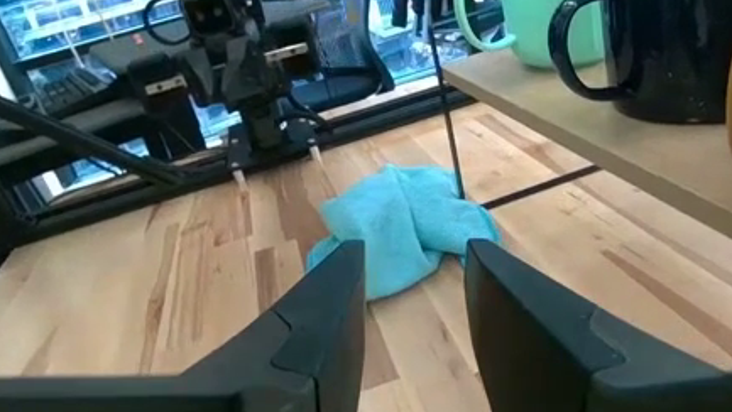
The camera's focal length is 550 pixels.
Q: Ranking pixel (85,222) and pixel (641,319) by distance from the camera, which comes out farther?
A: pixel (85,222)
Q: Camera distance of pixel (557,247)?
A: 44.7 cm
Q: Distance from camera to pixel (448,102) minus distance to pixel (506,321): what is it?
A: 71.5 cm
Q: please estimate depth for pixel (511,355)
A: 8.1 cm
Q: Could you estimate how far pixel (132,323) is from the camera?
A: 50.5 cm
